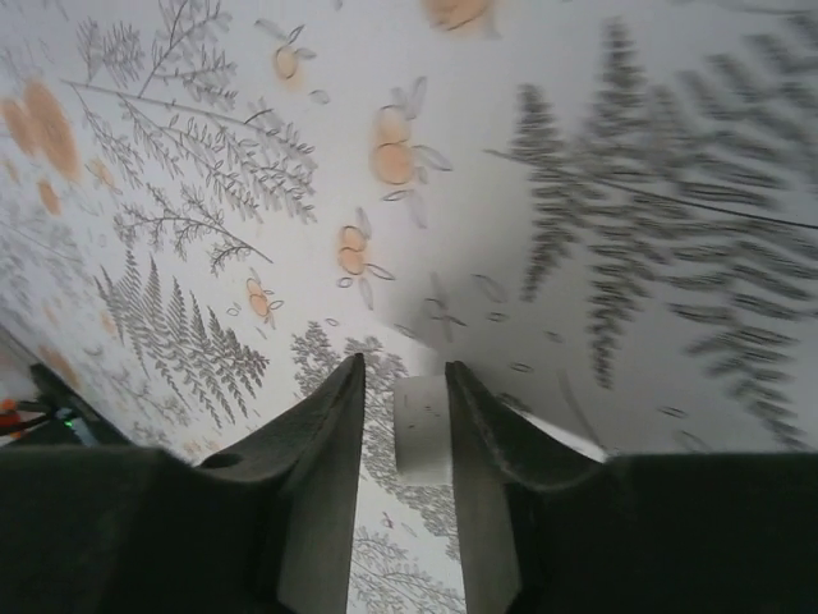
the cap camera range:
5.5 inches
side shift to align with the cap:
right by 0.2 inches
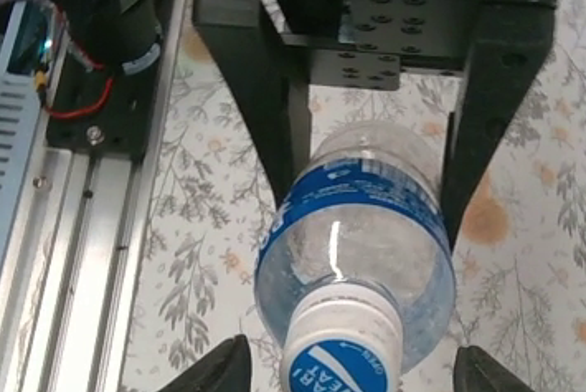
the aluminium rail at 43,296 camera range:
17.1 inches
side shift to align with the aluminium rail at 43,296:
left by 8.4 inches
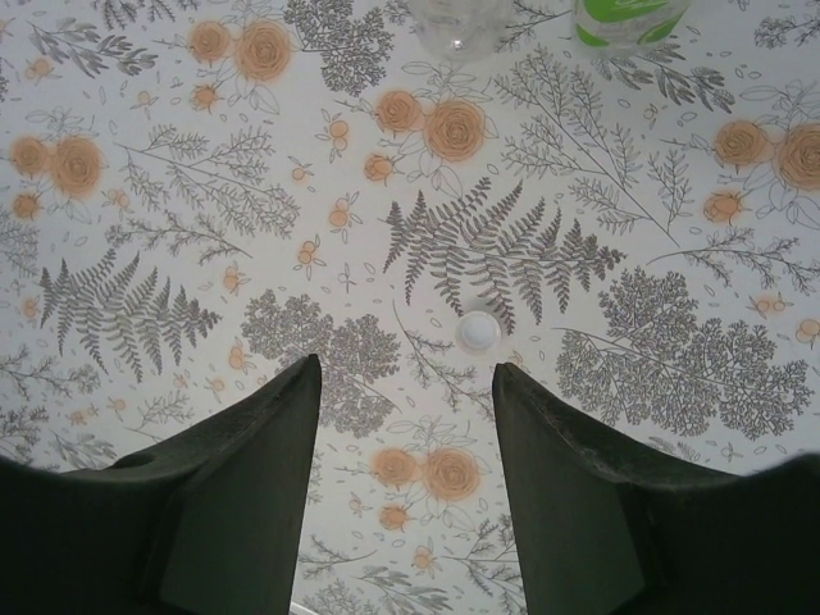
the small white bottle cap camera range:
13.4 inches
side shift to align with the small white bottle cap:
right by 1.8 inches
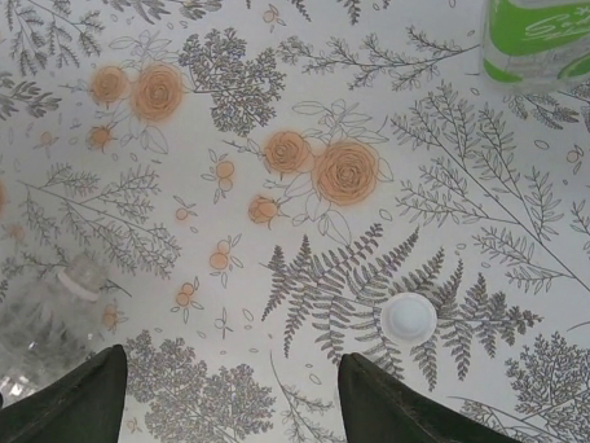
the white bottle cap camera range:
11.6 inches
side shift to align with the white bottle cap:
right by 3.9 inches
